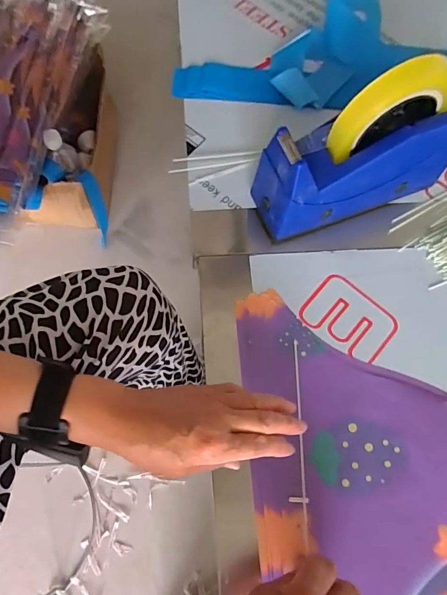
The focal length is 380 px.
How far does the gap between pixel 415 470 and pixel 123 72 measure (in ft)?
3.97

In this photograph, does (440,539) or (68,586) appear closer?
(440,539)

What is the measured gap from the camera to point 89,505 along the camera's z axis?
27.42 inches

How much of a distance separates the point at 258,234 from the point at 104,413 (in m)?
0.28

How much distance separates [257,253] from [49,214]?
2.023 ft

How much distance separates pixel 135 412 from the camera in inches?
10.89

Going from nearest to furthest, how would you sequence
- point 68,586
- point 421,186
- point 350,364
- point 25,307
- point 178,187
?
point 25,307, point 350,364, point 421,186, point 68,586, point 178,187

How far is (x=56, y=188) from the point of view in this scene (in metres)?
0.81

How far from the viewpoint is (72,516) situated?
68.8cm

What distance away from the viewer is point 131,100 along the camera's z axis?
1195mm

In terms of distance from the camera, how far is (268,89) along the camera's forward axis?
0.53 m

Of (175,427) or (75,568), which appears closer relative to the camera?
(175,427)

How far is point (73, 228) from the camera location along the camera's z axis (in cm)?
92.3

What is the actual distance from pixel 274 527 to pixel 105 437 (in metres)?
0.18

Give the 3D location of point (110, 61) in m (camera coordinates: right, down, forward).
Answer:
(-0.314, -0.611, 1.160)

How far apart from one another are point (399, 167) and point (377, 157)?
43 millimetres

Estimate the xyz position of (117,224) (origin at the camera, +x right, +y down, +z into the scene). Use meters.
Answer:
(-0.266, -0.162, 0.977)

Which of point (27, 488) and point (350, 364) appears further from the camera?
point (27, 488)

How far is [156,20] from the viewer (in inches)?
45.09

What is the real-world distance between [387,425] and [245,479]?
336mm

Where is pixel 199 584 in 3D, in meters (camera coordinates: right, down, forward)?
(-0.047, 0.560, 0.643)

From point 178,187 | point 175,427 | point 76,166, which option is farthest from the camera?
point 178,187

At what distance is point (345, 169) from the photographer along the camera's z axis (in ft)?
1.32
